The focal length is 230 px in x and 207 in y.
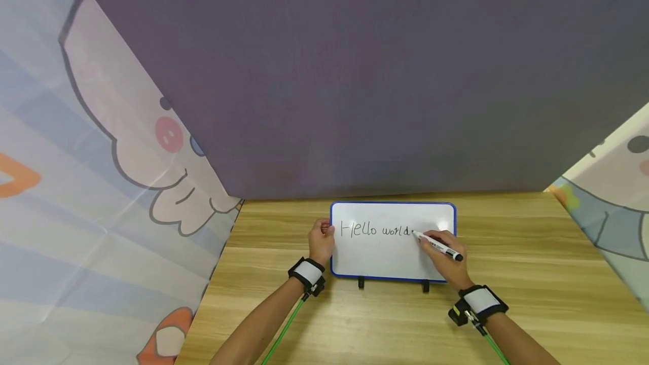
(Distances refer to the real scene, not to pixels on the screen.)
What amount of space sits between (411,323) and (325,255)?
0.262 meters

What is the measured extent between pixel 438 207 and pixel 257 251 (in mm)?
508

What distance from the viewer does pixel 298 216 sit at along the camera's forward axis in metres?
0.746

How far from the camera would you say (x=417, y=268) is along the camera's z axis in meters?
0.550

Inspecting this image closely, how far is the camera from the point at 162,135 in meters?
0.478

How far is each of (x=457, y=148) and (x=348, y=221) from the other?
1.163 feet

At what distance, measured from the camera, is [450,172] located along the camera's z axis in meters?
0.644

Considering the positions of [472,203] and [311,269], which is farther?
[472,203]

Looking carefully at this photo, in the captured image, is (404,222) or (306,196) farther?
(306,196)

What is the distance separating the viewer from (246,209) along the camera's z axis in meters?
0.783

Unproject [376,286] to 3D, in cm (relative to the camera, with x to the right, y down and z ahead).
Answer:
(12.4, 28.5, 56.7)

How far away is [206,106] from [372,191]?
1.678 ft

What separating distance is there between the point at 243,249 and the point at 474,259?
0.630 m

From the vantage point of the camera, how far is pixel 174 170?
1.662 ft

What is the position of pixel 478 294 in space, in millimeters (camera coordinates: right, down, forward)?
(275, 224, 413)

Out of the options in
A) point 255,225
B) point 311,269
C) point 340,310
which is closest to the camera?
point 311,269

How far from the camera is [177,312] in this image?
1.676 feet

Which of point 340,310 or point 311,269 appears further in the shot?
point 340,310

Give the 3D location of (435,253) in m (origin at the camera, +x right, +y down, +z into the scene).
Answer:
(0.223, 0.162, 0.470)

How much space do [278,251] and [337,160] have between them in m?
0.332

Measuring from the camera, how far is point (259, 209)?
78.0 cm

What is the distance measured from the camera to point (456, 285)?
1.437 ft

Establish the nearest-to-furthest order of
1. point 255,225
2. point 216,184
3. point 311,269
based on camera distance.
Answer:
point 311,269, point 216,184, point 255,225
